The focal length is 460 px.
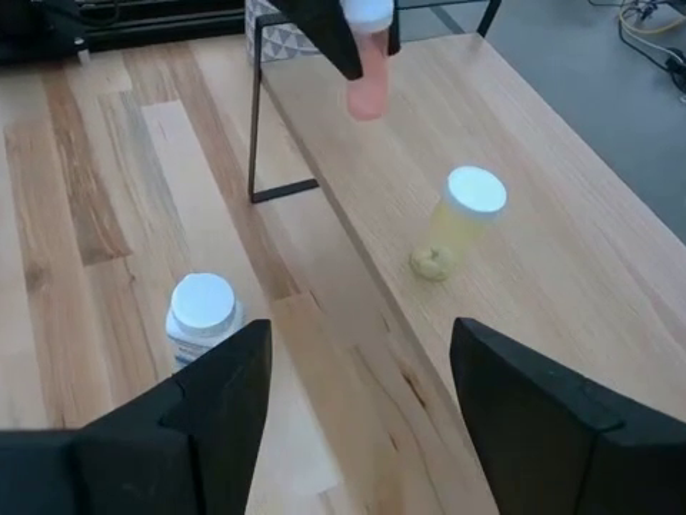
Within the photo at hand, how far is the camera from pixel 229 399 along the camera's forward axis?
0.07 metres

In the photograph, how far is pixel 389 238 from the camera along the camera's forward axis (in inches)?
10.37

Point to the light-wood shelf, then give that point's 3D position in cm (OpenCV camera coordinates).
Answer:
(572,245), at (13.8, -0.7, 28.4)

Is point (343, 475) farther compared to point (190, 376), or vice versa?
point (343, 475)

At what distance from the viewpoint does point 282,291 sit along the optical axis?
400mm

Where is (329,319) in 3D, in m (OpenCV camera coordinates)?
(-0.012, 0.053, 0.393)

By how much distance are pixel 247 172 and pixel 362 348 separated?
21.5 centimetres

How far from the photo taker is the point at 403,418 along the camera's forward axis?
357 mm

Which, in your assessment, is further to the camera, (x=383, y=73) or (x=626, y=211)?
(x=626, y=211)

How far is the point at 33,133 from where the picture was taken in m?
0.45

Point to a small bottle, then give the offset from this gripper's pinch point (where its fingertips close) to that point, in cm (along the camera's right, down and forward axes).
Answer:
(366, 79), offset (0.6, -11.9, 15.2)

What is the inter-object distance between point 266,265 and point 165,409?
35.3 cm

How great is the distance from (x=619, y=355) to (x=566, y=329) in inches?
1.14

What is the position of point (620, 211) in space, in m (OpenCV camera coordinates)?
(0.180, -0.030, 0.306)

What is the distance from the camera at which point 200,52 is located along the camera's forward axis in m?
0.57

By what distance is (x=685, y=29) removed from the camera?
8.353 feet

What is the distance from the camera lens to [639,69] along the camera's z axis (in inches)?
92.38

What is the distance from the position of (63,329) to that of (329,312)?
0.21 meters

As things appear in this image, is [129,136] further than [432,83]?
Yes
